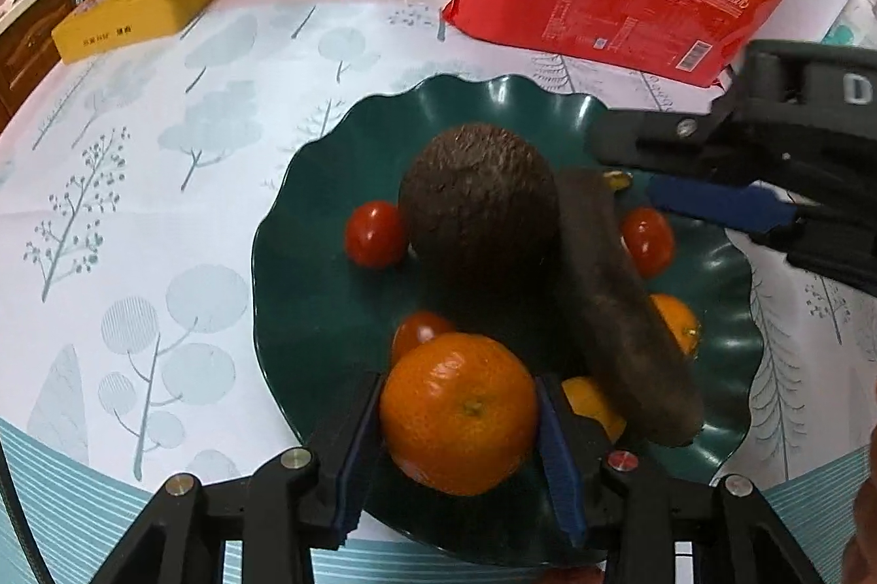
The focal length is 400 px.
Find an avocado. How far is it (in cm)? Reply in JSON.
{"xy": [479, 192], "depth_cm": 12.8}
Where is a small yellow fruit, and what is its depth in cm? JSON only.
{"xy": [584, 395], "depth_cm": 13.1}
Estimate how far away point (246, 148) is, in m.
0.197
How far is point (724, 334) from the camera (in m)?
0.171
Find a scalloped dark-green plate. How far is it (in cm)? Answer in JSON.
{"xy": [326, 315], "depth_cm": 15.1}
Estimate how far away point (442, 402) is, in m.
0.094
